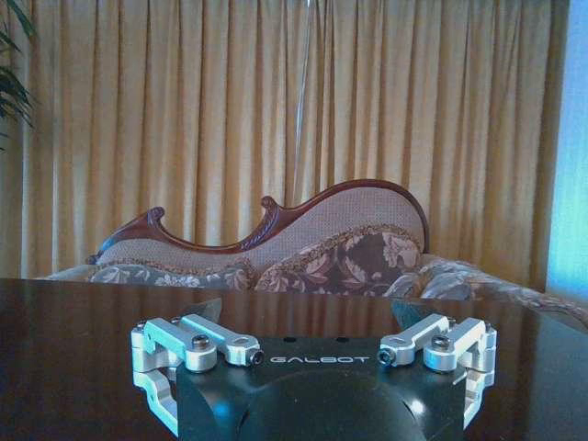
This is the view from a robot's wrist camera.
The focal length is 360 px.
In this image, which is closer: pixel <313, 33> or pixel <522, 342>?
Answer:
pixel <522, 342>
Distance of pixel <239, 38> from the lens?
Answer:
2.26 meters
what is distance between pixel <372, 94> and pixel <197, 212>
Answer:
1.36 meters
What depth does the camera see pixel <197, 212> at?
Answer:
2.33 meters
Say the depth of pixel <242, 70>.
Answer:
2.27 meters
